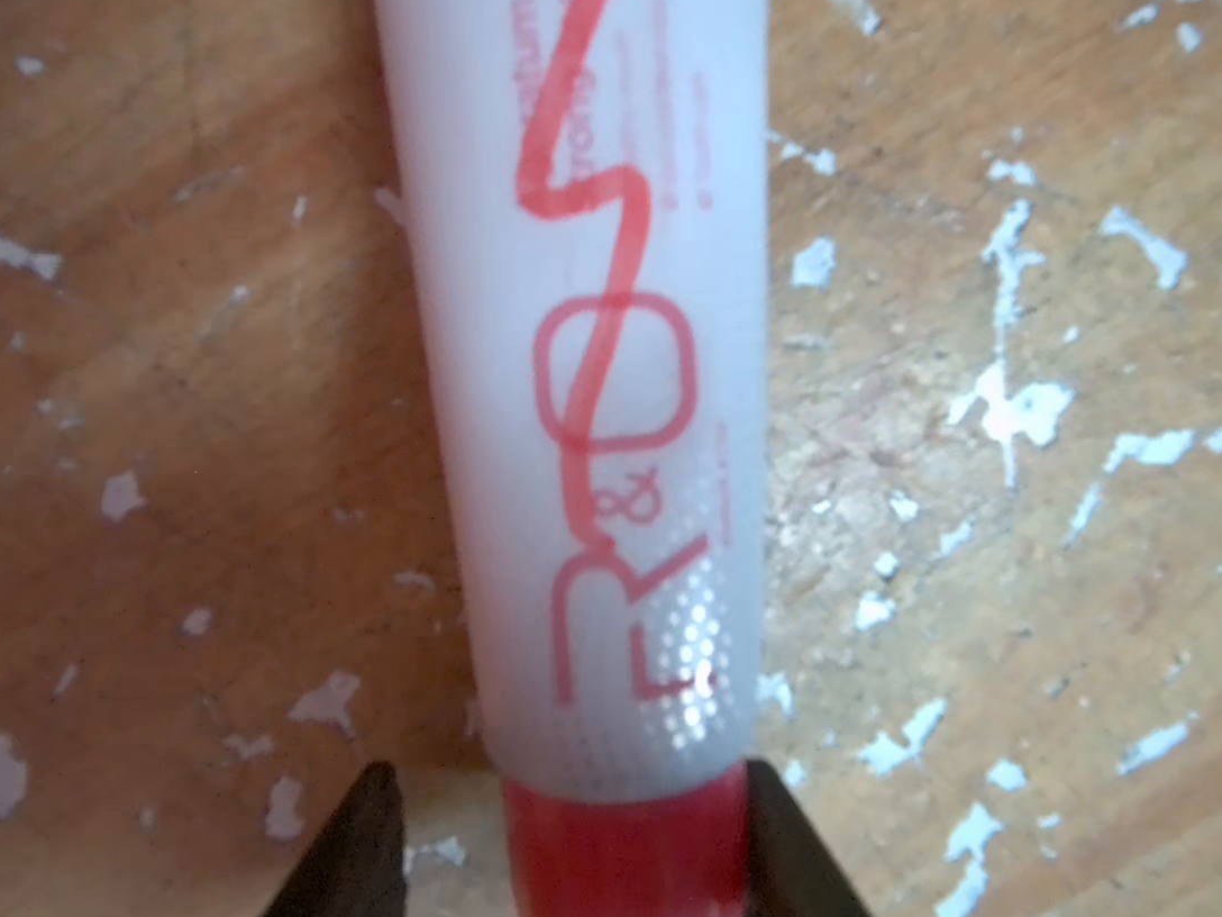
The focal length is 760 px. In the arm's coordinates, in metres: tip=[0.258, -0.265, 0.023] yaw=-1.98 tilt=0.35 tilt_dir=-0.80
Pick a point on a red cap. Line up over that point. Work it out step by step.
Red cap: pixel (625, 874)
Going straight down, the gripper lands at: (558, 804)
Error right in the picture ≈ 0.005 m
Error up in the picture ≈ 0.002 m
Picture right, in the arm's axes = (cos(yaw), sin(yaw)) = (cos(-1.98), sin(-1.98)) = (-0.398, -0.917)
Picture up, in the arm's axes = (-sin(yaw), cos(yaw)) = (0.917, -0.398)
Move = error right × picture right + error up × picture up = 0.005 × (-0.398, -0.917) + 0.002 × (0.917, -0.398) = (0.000, -0.005) m
Goal = tip + move = (0.258, -0.265) + (0.000, -0.005) = (0.258, -0.270) m
Length of the move = √(0.000² + (-0.005)²) = 0.005 m
Lined up to begin with (within 0.02 m)? 0.005 < 0.02, so yes
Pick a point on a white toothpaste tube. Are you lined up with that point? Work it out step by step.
White toothpaste tube: pixel (595, 244)
Going straight down, the gripper lands at: (558, 804)
Error right in the picture ≈ 0.001 m
Error up in the picture ≈ 0.065 m
Picture right, in the arm's axes = (cos(yaw), sin(yaw)) = (cos(-1.98), sin(-1.98)) = (-0.398, -0.917)
Picture up, in the arm's axes = (-sin(yaw), cos(yaw)) = (0.917, -0.398)
Move = error right × picture right + error up × picture up = 0.001 × (-0.398, -0.917) + 0.065 × (0.917, -0.398) = (0.059, -0.027) m
Goal = tip + move = (0.258, -0.265) + (0.059, -0.027) = (0.317, -0.292) m
Length of the move = √(0.059² + (-0.027)²) = 0.065 m
Lined up (within 0.02 m)? 0.065 ≥ 0.02, so no
